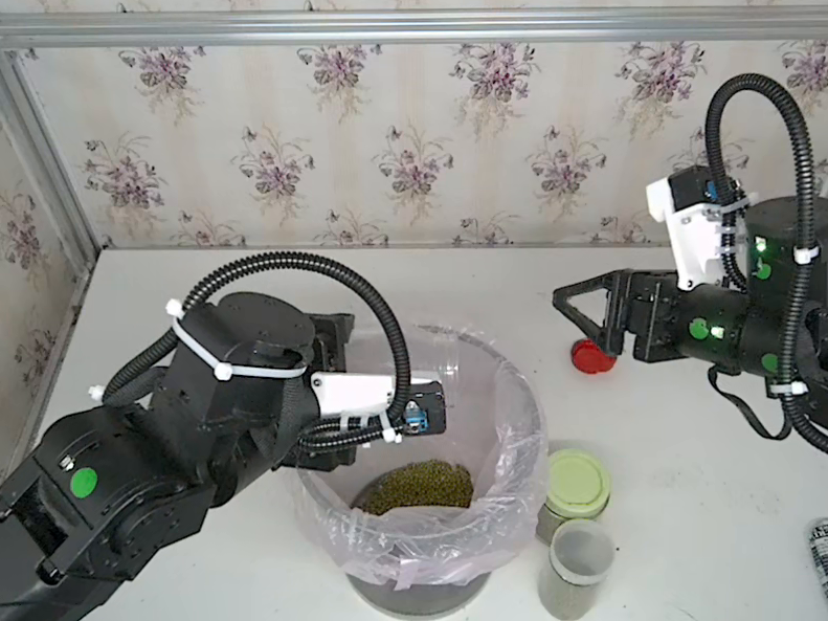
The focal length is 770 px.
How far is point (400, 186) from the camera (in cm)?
120.0
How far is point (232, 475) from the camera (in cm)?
44.6
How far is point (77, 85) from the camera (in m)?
1.044
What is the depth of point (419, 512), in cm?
67.6
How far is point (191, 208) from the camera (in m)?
1.217
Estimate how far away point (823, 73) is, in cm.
105.9
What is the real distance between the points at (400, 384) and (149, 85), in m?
0.769
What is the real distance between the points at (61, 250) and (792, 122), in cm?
109.7
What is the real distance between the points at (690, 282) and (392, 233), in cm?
73.9
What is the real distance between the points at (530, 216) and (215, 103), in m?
0.507
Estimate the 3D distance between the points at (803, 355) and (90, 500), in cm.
41.9
